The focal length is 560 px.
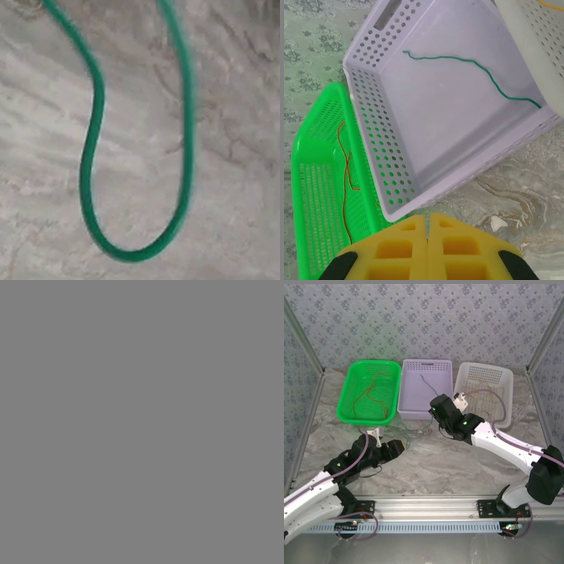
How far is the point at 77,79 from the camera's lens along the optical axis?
0.280 m

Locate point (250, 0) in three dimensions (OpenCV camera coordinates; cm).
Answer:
(8.1, -10.2, 40.3)

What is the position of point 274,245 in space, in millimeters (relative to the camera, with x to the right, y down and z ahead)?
(97, 75, 403)

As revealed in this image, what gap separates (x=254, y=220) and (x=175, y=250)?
0.285 feet

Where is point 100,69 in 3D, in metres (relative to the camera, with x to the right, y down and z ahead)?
(-0.020, -0.037, 0.292)

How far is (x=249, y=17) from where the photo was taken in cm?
40.0

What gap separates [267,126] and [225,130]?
0.054 metres

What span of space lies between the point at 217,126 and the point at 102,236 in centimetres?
12.0

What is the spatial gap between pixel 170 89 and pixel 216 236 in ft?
0.321

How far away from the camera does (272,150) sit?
16.13 inches

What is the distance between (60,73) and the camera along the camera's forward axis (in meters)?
0.272

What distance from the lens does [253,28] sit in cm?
40.4

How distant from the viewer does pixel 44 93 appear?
264 millimetres

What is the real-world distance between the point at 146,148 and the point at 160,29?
0.235ft

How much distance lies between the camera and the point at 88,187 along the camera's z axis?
28.0 cm

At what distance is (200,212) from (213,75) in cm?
8.9

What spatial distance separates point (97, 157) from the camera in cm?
28.6

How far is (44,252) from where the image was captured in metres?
0.259
